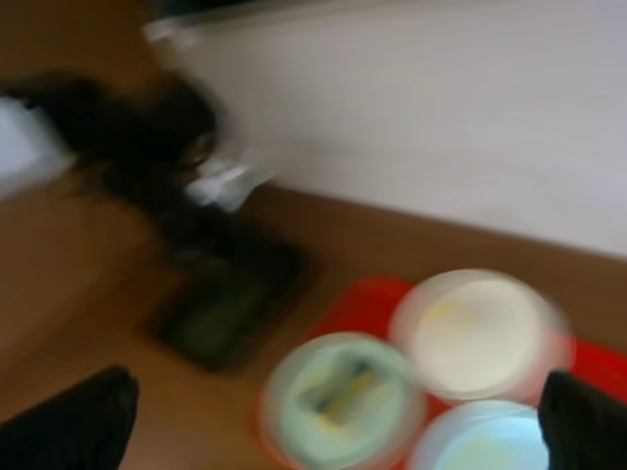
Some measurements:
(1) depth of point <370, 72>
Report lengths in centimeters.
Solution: about 64.9cm
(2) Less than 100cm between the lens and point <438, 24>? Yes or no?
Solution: yes
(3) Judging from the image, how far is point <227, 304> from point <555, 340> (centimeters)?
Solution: about 51.7cm
